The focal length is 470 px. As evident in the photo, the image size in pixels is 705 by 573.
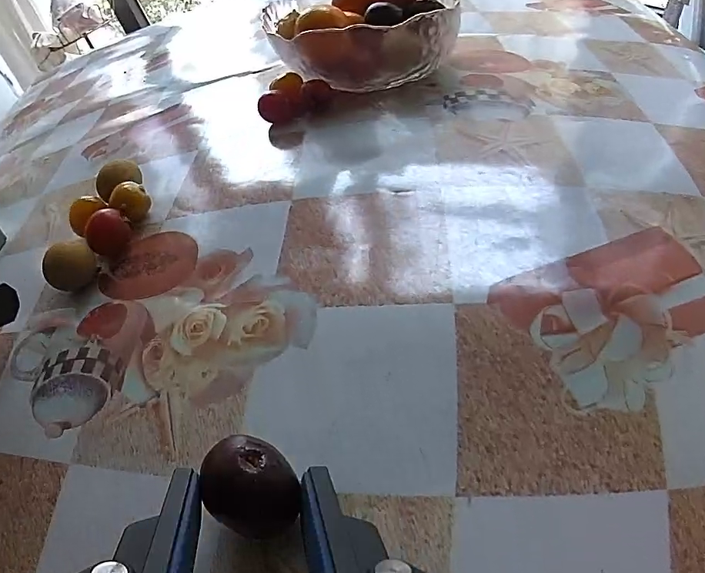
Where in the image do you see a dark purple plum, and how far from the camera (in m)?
[252,486], 0.103 m

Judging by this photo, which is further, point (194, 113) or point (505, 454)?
point (194, 113)

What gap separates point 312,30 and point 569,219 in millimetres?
171

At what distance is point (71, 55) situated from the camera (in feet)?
4.545

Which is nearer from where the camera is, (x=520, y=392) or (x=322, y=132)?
(x=520, y=392)

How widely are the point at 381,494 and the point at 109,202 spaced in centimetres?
19.3

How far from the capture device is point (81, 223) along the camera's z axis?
0.692ft

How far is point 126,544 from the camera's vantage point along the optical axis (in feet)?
0.246

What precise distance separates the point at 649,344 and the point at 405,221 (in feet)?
0.342

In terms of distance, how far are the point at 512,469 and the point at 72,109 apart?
0.485 m

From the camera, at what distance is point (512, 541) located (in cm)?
10.6

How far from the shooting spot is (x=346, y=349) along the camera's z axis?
6.07 inches

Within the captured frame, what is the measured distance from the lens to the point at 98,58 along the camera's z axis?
0.516 meters

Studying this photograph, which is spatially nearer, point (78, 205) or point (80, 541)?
point (80, 541)

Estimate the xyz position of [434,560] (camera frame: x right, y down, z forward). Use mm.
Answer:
(24, 68, 106)

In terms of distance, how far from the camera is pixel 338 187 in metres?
0.213

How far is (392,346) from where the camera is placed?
0.152 m

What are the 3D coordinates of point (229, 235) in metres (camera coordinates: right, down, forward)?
(-0.053, -0.023, 0.204)
